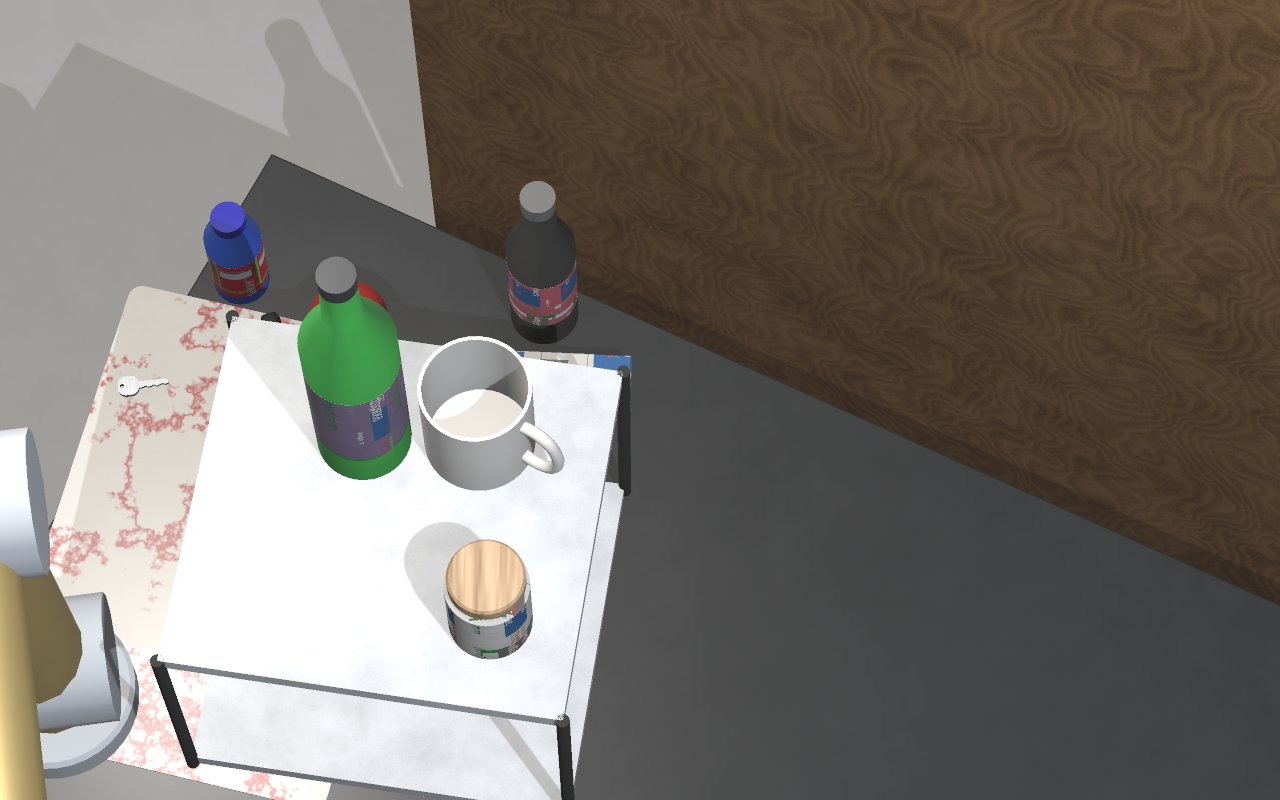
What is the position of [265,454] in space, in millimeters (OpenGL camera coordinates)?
(-300, -44, -3008)

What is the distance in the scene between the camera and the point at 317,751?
316.2cm

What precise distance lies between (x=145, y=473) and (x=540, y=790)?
0.455 metres

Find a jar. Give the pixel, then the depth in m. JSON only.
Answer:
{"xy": [488, 599], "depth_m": 2.850}

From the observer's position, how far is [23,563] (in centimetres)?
268.2

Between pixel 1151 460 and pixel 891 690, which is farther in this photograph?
pixel 1151 460

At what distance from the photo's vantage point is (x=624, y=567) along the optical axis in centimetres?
324.5

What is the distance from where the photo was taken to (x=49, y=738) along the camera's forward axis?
10.321 ft

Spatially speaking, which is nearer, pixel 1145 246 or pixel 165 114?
pixel 1145 246

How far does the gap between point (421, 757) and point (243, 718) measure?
15.5 cm

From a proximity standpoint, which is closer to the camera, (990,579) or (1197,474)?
(990,579)

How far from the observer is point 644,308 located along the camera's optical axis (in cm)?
402.8

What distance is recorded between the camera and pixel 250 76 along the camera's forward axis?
14.095 feet

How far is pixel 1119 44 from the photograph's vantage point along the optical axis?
3095 millimetres

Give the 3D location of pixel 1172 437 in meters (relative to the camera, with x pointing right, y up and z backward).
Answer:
(0.523, -0.037, -3.696)

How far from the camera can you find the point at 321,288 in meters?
2.734

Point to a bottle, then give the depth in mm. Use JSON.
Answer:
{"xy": [353, 377], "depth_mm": 2823}

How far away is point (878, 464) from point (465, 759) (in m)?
0.449

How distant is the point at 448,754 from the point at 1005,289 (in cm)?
77.6
